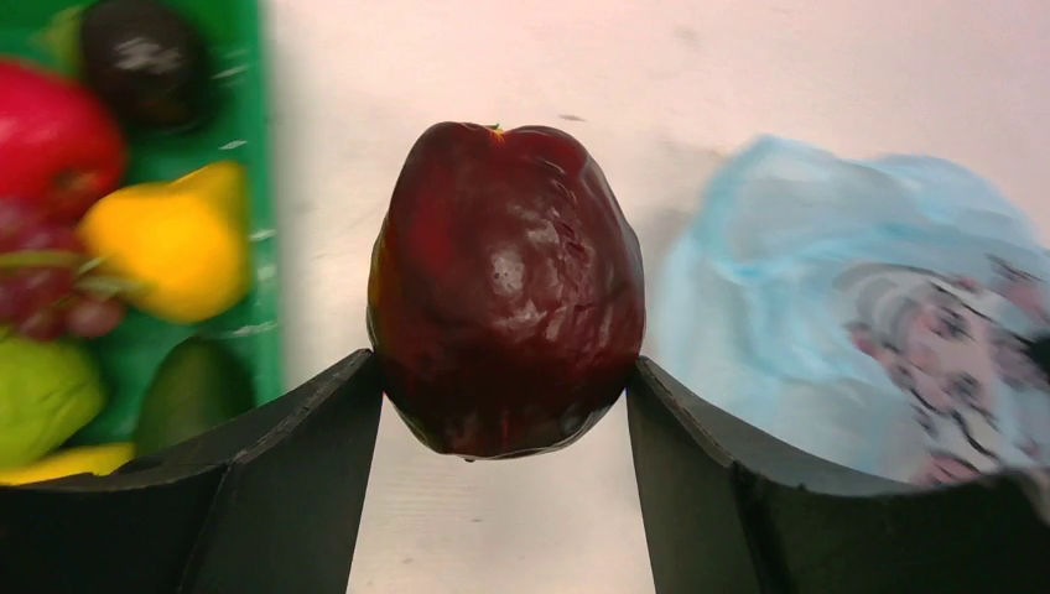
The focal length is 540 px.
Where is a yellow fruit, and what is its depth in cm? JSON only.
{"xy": [165, 229], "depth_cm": 24.5}
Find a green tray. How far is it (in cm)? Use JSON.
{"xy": [169, 155], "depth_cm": 30.6}
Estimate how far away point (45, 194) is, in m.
0.238
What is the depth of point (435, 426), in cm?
12.9
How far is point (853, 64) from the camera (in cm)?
48.0
